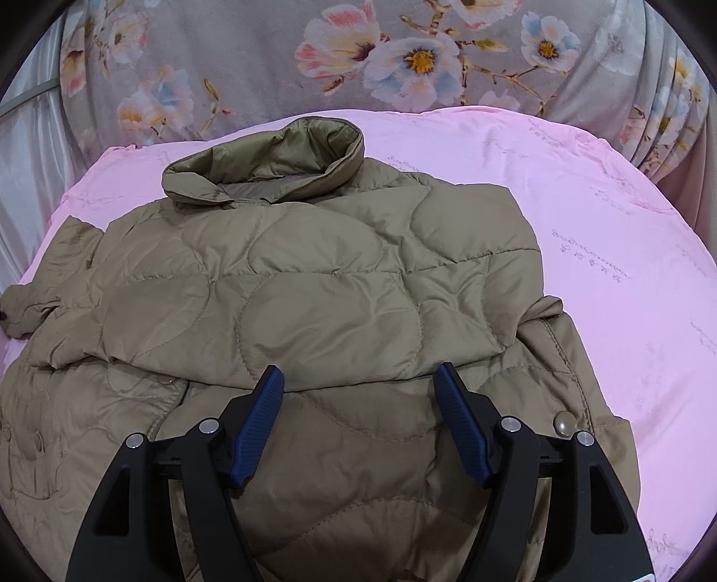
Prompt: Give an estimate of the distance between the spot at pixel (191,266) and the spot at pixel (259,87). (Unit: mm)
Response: Estimated: 539 mm.

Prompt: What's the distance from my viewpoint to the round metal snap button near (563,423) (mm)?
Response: The depth is 87 mm.

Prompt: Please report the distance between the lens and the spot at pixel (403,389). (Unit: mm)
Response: Somewhere near 111 mm.

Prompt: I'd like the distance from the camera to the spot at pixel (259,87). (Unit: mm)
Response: The spot at pixel (259,87) sits about 445 mm away.

